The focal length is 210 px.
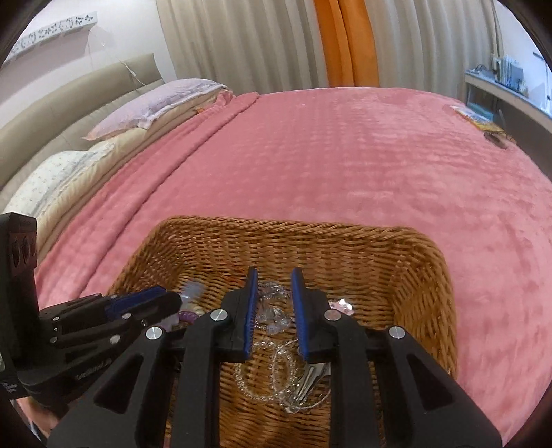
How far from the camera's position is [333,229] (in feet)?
0.54

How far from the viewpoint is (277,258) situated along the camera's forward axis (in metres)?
0.19

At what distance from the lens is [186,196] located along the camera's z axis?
1.211 ft

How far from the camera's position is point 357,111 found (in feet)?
1.81

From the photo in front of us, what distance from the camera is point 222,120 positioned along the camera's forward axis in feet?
2.35

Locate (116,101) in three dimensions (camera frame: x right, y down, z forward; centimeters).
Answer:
(-97.3, -75.2, 86.5)

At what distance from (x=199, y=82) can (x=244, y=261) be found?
1.15m

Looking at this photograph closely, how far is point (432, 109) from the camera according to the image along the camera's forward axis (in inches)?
20.99

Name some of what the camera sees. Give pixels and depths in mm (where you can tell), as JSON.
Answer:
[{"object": "wicker basket", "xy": [276, 227], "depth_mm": 179}, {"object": "clear beaded chain", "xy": [273, 293]}, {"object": "flat booklet", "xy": [476, 117]}, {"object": "metal clip", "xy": [311, 376], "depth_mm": 117}, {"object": "pink bedspread", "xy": [345, 155], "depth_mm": 358}]

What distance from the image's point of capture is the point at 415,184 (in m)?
0.26

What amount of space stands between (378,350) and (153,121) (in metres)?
0.84

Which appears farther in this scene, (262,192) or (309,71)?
(309,71)

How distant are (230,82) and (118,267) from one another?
1847 mm

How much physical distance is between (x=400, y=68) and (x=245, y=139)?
61.32 inches

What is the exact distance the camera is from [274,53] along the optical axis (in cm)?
128.2

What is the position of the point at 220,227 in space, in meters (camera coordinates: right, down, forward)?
(-0.053, 0.003, 0.201)

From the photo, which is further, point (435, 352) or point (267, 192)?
point (267, 192)

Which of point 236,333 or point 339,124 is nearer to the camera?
point 236,333
